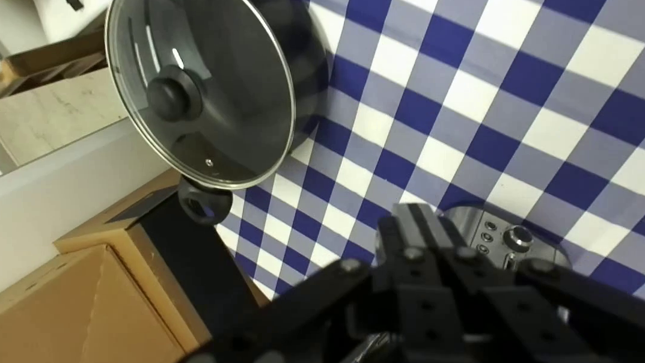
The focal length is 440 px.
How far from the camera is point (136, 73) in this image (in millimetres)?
527

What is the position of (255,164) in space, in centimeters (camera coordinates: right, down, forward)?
(-7.8, -2.0, 51.4)

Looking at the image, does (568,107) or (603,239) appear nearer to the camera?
(568,107)

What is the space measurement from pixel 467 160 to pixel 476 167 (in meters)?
0.012

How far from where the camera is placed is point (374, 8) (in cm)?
45.0

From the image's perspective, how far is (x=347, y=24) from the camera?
0.472 metres

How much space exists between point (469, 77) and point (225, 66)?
0.262 metres

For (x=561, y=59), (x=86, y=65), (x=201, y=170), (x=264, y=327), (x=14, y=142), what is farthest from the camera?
(x=14, y=142)

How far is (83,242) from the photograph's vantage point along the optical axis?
1019 millimetres

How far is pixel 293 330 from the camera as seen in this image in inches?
3.78

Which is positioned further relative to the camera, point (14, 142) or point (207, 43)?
point (14, 142)

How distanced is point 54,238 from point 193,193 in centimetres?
76.1

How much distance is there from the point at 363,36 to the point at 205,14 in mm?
167

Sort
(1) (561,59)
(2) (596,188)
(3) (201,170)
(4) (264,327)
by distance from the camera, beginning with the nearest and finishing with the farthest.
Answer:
1. (4) (264,327)
2. (1) (561,59)
3. (2) (596,188)
4. (3) (201,170)

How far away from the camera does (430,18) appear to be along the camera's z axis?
1.408ft

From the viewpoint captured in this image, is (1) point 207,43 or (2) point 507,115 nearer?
(2) point 507,115

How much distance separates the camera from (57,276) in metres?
0.865

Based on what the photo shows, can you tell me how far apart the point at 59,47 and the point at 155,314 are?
23.23 inches

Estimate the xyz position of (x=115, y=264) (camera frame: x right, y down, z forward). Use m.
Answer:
(-0.444, 0.179, 0.956)

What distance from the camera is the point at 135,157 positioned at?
4.921 feet

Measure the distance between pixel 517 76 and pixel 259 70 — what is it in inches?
10.14

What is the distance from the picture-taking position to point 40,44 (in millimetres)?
1117

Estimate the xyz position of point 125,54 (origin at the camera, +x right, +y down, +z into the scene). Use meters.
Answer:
(-0.230, -0.148, 0.522)
